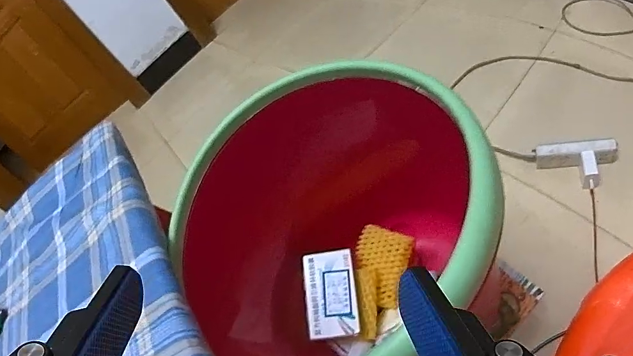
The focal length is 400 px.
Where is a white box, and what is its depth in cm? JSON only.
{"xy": [331, 294], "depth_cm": 37.4}
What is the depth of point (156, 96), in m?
1.85
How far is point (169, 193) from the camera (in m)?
1.30
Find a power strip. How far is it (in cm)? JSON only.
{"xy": [577, 153], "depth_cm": 60.5}
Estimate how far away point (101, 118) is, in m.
2.06
